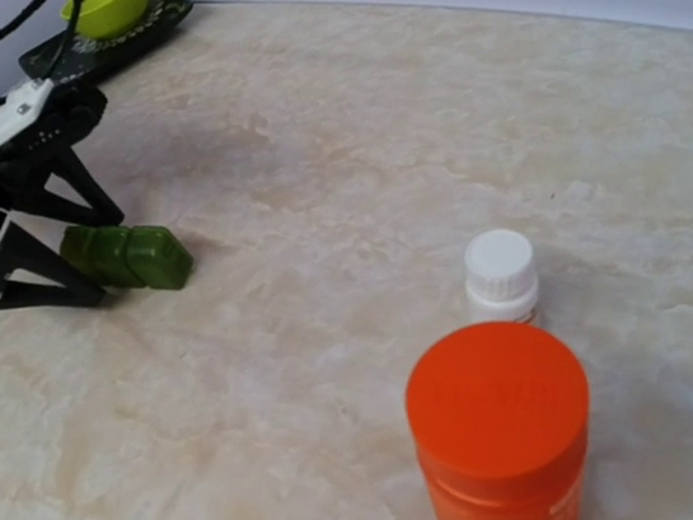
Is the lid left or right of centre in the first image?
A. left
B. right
B

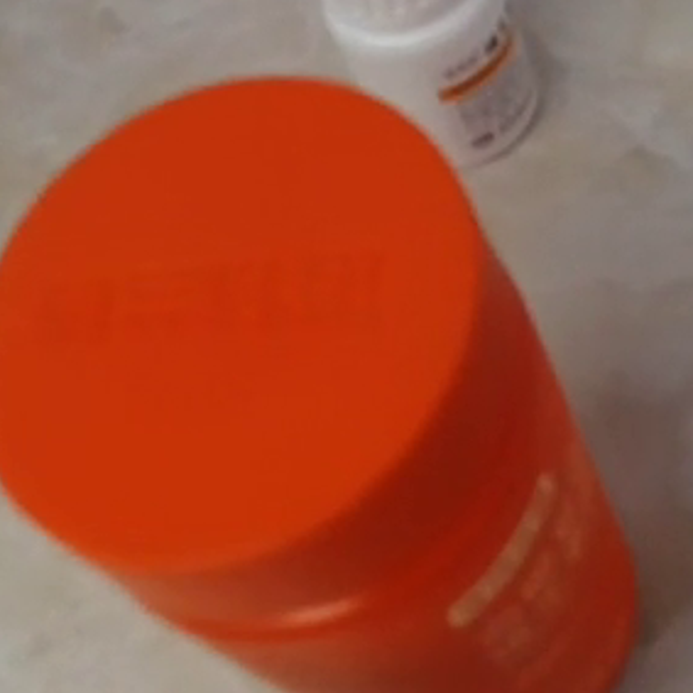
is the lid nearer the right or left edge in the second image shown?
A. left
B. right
A

